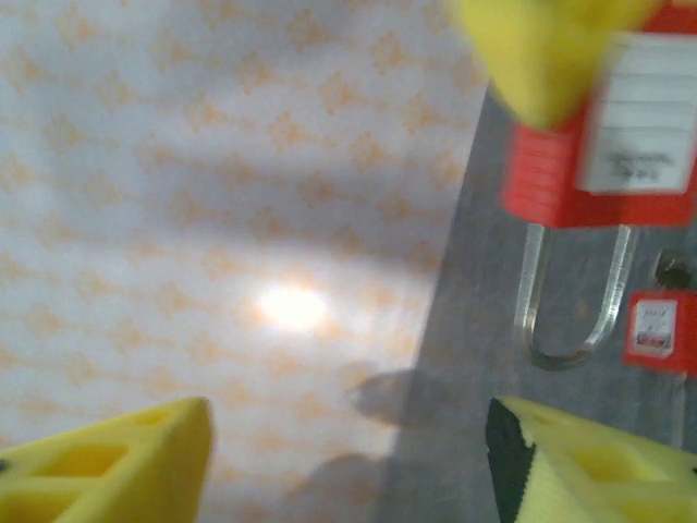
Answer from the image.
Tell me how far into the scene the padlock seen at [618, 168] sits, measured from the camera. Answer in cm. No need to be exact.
approximately 9 cm
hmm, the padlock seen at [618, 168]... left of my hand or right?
right
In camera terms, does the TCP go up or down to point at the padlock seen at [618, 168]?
up
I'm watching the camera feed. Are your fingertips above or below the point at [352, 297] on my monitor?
below
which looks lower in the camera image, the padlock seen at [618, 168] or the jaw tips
the jaw tips
